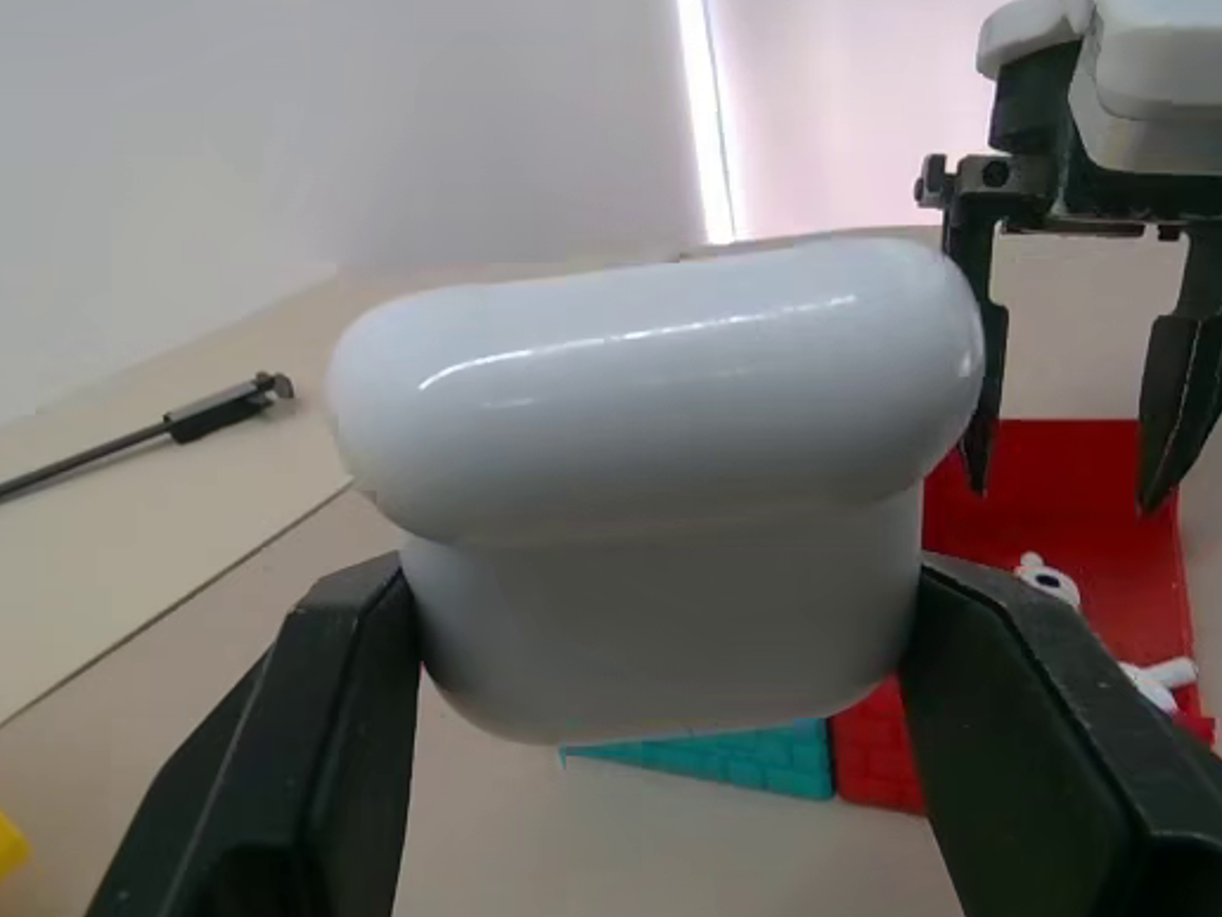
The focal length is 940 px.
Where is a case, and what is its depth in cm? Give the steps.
Position in the image: (661, 505)
Endpoints: (406, 532), (937, 463)
Size in pixels = √((937 - 406)² + (532 - 463)²) = 535 px
Physical size ≈ 4.2 cm
Distance from the camera = focal length × physical size / size in pixels = 940 × 4.2 / 535 = 7.4 cm
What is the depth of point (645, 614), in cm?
8.6
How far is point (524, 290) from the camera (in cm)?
7.6
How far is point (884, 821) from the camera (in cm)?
19.8
